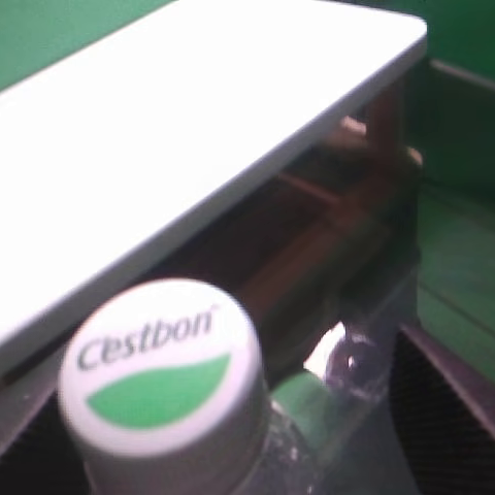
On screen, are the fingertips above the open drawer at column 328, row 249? No.
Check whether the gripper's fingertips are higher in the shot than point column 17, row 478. Yes.
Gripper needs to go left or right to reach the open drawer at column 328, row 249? Right.
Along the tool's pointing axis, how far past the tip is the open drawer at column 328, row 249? 8.0 inches.
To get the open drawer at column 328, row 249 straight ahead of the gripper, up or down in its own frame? Down.
